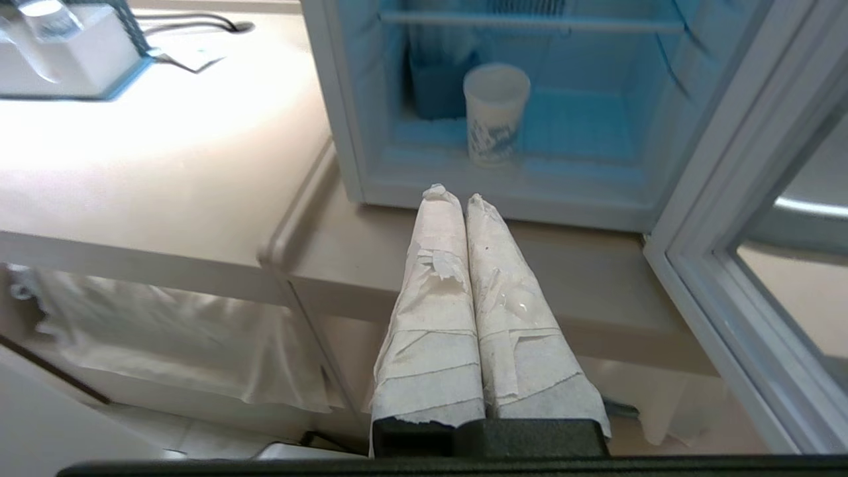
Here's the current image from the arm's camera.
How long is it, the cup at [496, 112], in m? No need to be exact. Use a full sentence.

Measured end to end, the cup at [496, 112] is approximately 0.11 metres.

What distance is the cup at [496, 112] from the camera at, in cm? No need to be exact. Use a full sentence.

From where the picture was taken, the cup at [496, 112] is about 44 centimetres away.

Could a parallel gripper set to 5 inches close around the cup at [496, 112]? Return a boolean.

True

